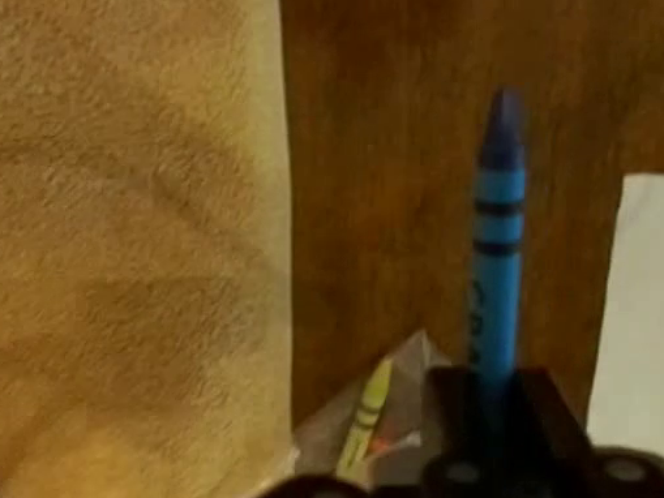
depth margin the spot at (296, 407) over the blue crayon at (498, 236) (mm) ... 178
depth margin the spot at (345, 124) over the spot at (445, 490) (mm) ... 163
depth margin the spot at (99, 374) over the spot at (489, 394) (mm) ... 151
depth margin the spot at (309, 374) over the spot at (86, 59) (mm) ... 49
the blue crayon at (498, 236) distance from the spot at (345, 124) (mm) ... 142
estimated 3D distance, the spot at (489, 394) to the spot at (445, 490) (mm) ... 41
